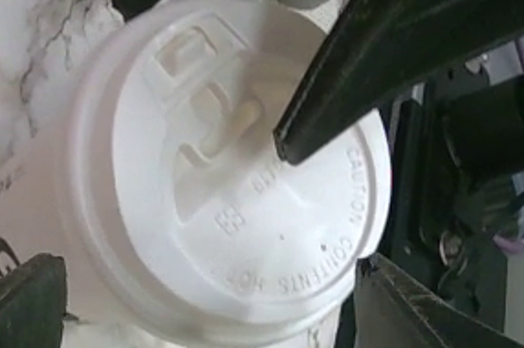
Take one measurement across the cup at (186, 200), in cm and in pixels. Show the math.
Real span ~ 8.4 cm
Endpoints: (137, 325), (265, 1)
Apparent span = sqrt((265 - 137)**2 + (325 - 1)**2) = 348 px
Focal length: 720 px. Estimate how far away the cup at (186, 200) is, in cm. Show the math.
Distance from the camera = focal length * real span / apparent span = 720 * 8.4 / 348 = 17.4 cm
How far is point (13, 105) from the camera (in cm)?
27.0
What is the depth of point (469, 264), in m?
0.466
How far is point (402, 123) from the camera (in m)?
0.476
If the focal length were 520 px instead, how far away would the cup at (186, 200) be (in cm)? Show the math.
Distance from the camera = focal length * real span / apparent span = 520 * 8.4 / 348 = 12.6 cm
